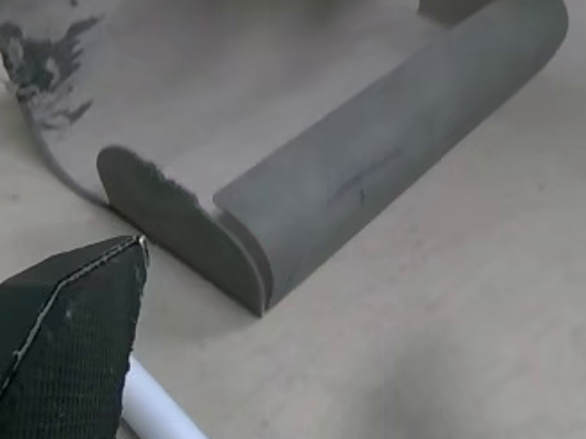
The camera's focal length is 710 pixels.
Estimate the camera's range to the surface at (451, 223). 19.8 centimetres
Tell me which of the surface at (327, 147) and the surface at (197, 106) is more distant from the lens. the surface at (197, 106)
From where this photo was taken, how far away is the surface at (331, 190)? 17.1 centimetres
